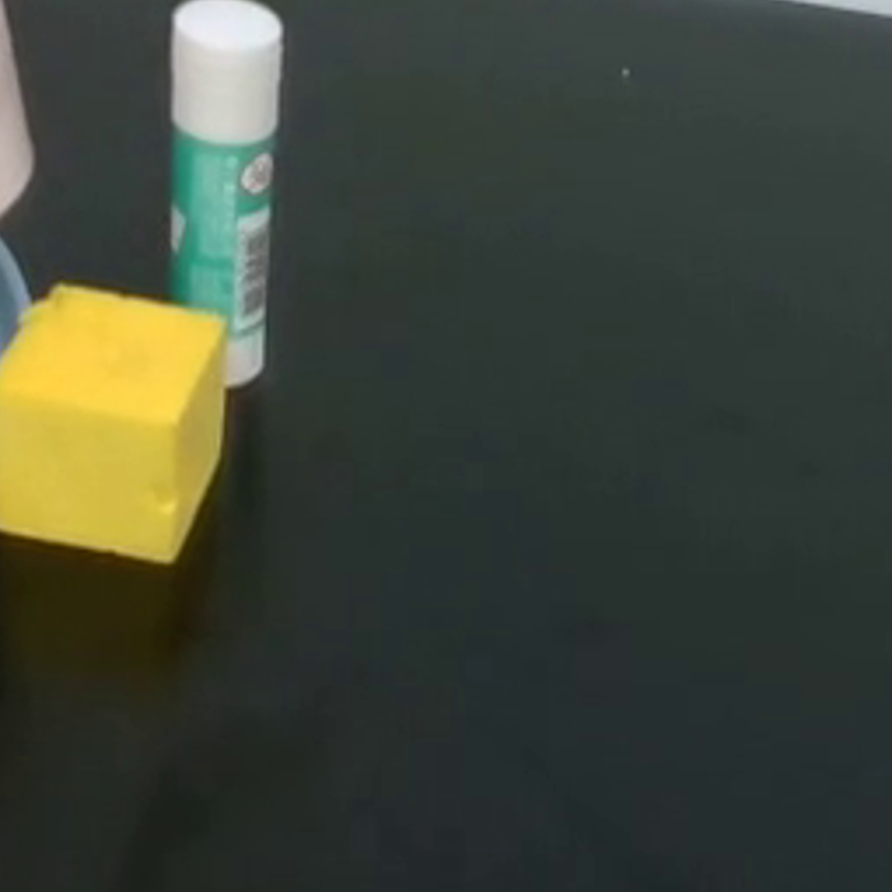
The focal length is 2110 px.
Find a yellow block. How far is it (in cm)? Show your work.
Pixel: (110, 383)
Edge pixels: (81, 547), (126, 300)
Span in pixels = √((126 - 81)² + (547 - 300)²) = 251 px
True span ≈ 4.4 cm
Distance = focal length × true span / span in pixels = 2110 × 4.4 / 251 = 37.0 cm
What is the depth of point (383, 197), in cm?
46.9
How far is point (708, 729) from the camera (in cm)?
36.9
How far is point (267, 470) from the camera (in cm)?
39.7
